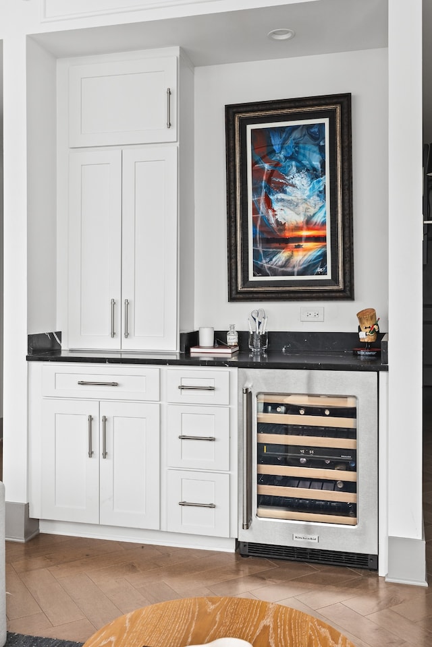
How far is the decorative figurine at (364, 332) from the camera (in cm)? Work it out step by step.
Edge pixels: (368, 308), (366, 356)
Physical span ≈ 25.7 cm
Span in the image = √((368 - 366)² + (356 - 308)²) = 48 px
Focal length ≈ 590 px
Depth = focal length · physical span / span in the image = 590 · 25.7 / 48 = 315.9 cm
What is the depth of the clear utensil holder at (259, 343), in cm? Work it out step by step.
Edge pixels: (258, 332), (258, 353)
Physical span ≈ 12.1 cm
Span in the image = 353 - 332 = 21 px
Depth = focal length · physical span / span in the image = 590 · 12.1 / 21 = 340.0 cm
